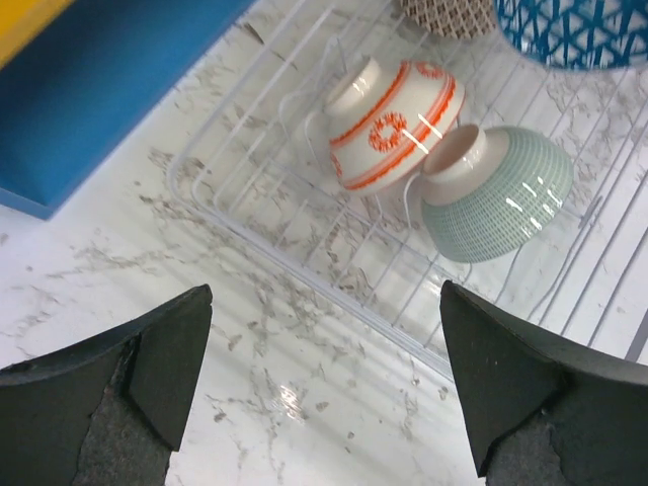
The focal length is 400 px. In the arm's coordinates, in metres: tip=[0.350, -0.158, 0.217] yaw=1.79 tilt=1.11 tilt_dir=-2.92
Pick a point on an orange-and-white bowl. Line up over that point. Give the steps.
Orange-and-white bowl: pixel (390, 115)
Going straight down, the gripper lands at: (331, 319)
Gap right in the picture ~ 0.039 m
Gap up in the picture ~ 0.119 m
Picture right, in the arm's axes = (cos(yaw), sin(yaw)) = (cos(1.79), sin(1.79)) = (-0.217, 0.976)
Picture up, in the arm's axes = (-sin(yaw), cos(yaw)) = (-0.976, -0.217)
Move = gap right * picture right + gap up * picture up = 0.039 * (-0.217, 0.976) + 0.119 * (-0.976, -0.217) = (-0.125, 0.012) m
Target = tip + move = (0.350, -0.158) + (-0.125, 0.012) = (0.225, -0.146) m
Length of the move = sqrt((-0.125)**2 + 0.012**2) = 0.126 m
Lined up before the move (within 0.02 m)? 0.126 >= 0.02, so no
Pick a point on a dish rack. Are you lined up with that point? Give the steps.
Dish rack: pixel (253, 172)
Going straight down, the gripper lands at: (331, 319)
Gap right in the picture ~ -0.072 m
Gap up in the picture ~ 0.134 m
Picture right, in the arm's axes = (cos(yaw), sin(yaw)) = (cos(1.79), sin(1.79)) = (-0.217, 0.976)
Picture up, in the arm's axes = (-sin(yaw), cos(yaw)) = (-0.976, -0.217)
Move = gap right * picture right + gap up * picture up = -0.072 * (-0.217, 0.976) + 0.134 * (-0.976, -0.217) = (-0.115, -0.099) m
Target = tip + move = (0.350, -0.158) + (-0.115, -0.099) = (0.235, -0.257) m
Length of the move = sqrt((-0.115)**2 + (-0.099)**2) = 0.152 m
Lined up (within 0.02 m)? 0.152 >= 0.02, so no
